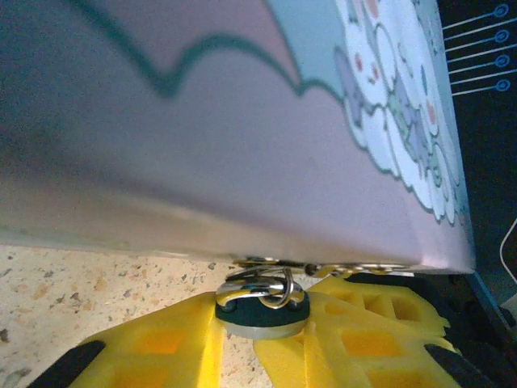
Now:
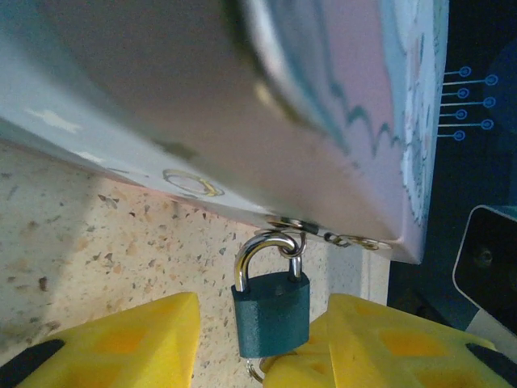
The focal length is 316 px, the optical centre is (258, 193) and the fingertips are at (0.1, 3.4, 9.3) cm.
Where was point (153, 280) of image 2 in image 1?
[133, 309]
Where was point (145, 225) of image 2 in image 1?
[111, 259]
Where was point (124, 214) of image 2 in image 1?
[84, 253]
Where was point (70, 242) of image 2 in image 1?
[27, 291]
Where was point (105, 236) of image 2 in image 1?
[67, 277]
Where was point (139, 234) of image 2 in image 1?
[106, 269]
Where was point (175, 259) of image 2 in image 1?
[155, 284]
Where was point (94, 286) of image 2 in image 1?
[62, 327]
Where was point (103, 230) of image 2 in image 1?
[64, 272]
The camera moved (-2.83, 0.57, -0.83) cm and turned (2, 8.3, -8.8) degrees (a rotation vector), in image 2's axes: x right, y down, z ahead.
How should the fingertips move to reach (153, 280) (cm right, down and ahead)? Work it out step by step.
In image 1: (133, 309)
Lens distortion: small
Corrected for the turn = (133, 309) rotated by (-2, -8.3, 8.8) degrees = (55, 305)
Shift in x = 55 − 153 = -98 px
Pixels from centre = 55 − 258 = -203 px
Depth = (focal length × move right − pixels from centre × move ahead) ÷ shift = (316 × (-2.83) − (-203) × (-0.83)) ÷ (-98) = (-894.28 − 168.49) ÷ (-98) = -1062.77 ÷ (-98) = 10.8 cm
Right of the camera = (x − centre x) × depth ÷ focal length = (153 − 258) × 10.8 ÷ 316 = -3.6 cm
Down from the camera = (y − centre y) × depth ÷ focal length = (280 − 193) × 10.8 ÷ 316 = 3.0 cm
From the fingertips = (right, down, depth) − fingertips = (-3.6, 3.0, 10.8) − (0.1, 3.4, 9.3) = (-3.7, -0.4, 1.5) cm
Between the fingers? maybe
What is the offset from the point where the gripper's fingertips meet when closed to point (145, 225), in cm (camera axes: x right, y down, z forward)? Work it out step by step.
In image 1: (111, 259)
Lens distortion: small
Corrected for the turn = (111, 259) rotated by (-2, -8.3, 8.8) degrees = (39, 248)
Shift in x = 39 − 145 = -106 px
Pixels from centre = 39 − 258 = -219 px
Depth = (focal length × move right − pixels from centre × move ahead) ÷ shift = (316 × (-2.83) − (-219) × (-0.83)) ÷ (-106) = (-894.28 − 181.77) ÷ (-106) = -1076.05 ÷ (-106) = 10.2 cm
Right of the camera = (x − centre x) × depth ÷ focal length = (145 − 258) × 10.2 ÷ 316 = -3.6 cm
Down from the camera = (y − centre y) × depth ÷ focal length = (225 − 193) × 10.2 ÷ 316 = 1.0 cm
From the fingertips = (right, down, depth) − fingertips = (-3.6, 1.0, 10.2) − (0.1, 3.4, 9.3) = (-3.7, -2.4, 0.9) cm
Between the fingers? no
